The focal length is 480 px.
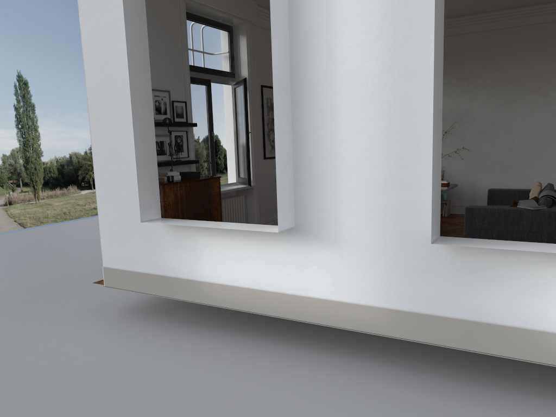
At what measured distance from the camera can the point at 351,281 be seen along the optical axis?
4172mm

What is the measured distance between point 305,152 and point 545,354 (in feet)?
7.90

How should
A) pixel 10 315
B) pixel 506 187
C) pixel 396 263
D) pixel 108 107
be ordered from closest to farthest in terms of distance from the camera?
pixel 396 263 < pixel 108 107 < pixel 10 315 < pixel 506 187

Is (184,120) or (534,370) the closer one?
(534,370)

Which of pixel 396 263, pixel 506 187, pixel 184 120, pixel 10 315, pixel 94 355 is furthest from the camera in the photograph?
pixel 506 187

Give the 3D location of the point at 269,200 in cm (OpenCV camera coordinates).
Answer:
(-17, -35, 905)

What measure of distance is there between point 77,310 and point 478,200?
790 centimetres

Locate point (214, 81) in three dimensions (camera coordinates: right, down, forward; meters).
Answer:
(-1.05, -2.26, 7.93)

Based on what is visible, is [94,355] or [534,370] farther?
[94,355]

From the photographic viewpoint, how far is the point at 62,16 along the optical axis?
8.86 meters

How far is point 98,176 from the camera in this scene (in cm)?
559

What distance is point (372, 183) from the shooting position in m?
3.94

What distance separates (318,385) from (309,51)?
2.82 m

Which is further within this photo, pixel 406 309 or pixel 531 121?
pixel 531 121

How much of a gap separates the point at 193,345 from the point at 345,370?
63.8 inches

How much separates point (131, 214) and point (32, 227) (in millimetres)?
4150

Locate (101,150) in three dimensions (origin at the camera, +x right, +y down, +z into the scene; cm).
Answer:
(-201, -78, 550)

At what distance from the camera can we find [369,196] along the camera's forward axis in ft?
13.0

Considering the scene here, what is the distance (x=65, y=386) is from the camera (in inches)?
166

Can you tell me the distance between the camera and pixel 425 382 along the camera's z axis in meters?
4.06

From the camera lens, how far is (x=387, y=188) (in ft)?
12.7

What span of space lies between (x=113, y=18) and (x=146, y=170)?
1667 millimetres

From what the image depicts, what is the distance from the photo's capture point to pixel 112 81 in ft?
17.2
